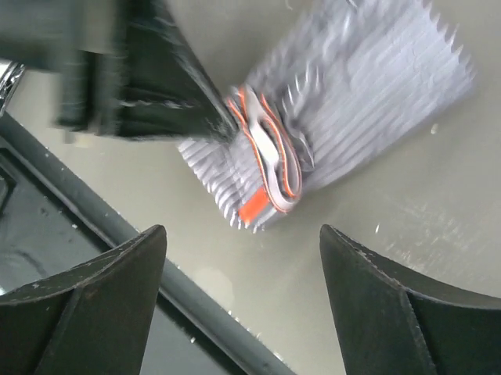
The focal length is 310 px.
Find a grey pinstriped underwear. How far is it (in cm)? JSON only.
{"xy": [361, 72], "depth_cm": 18.8}
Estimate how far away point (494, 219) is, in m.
0.183
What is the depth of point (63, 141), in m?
0.283
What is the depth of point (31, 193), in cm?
29.8
